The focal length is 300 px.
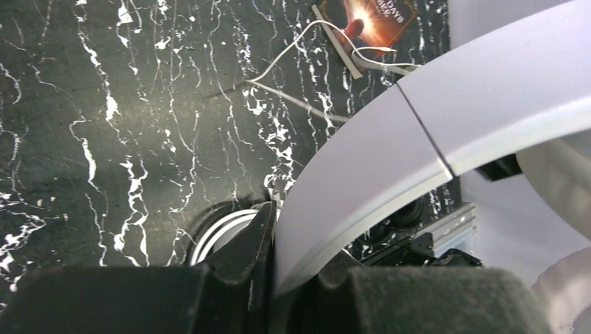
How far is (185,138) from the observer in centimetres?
39.9

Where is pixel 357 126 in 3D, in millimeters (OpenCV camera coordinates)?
(18, -11, 79)

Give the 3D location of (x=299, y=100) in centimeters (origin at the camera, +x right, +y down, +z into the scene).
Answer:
(1.5, -11.3, 49.0)

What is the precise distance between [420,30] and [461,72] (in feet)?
2.238

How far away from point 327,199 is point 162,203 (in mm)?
360

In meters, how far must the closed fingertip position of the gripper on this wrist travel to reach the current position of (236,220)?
0.279

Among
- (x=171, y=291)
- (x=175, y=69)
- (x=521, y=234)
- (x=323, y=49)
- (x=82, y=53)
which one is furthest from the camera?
(x=521, y=234)

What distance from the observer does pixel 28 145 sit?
0.314 m

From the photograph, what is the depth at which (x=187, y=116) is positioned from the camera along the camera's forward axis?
0.399 metres

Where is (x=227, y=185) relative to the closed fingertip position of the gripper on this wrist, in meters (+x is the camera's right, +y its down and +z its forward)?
(-0.088, 0.005, 0.286)

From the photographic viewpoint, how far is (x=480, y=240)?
0.801 meters

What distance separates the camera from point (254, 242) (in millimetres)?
92

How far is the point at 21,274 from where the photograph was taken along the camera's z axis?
0.319 metres

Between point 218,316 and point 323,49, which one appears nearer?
point 218,316

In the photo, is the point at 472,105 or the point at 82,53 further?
the point at 82,53

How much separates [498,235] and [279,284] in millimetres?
871

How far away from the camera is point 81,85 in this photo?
334 mm

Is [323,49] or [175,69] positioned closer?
[175,69]

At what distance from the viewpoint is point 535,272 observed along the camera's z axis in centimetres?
70.8

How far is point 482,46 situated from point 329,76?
18.61 inches

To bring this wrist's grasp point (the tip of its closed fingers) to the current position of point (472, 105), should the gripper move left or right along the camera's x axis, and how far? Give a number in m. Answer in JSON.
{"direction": "right", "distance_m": 0.040}

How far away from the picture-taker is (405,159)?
0.065 metres

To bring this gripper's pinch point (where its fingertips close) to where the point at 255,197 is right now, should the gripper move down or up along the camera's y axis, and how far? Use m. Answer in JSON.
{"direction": "down", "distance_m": 0.025}

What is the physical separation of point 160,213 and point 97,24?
0.234 meters

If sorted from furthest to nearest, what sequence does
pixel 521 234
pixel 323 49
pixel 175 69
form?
1. pixel 521 234
2. pixel 323 49
3. pixel 175 69

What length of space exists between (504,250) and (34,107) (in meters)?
0.965

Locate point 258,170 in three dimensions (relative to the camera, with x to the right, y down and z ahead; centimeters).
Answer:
(-4.8, 0.0, 46.1)
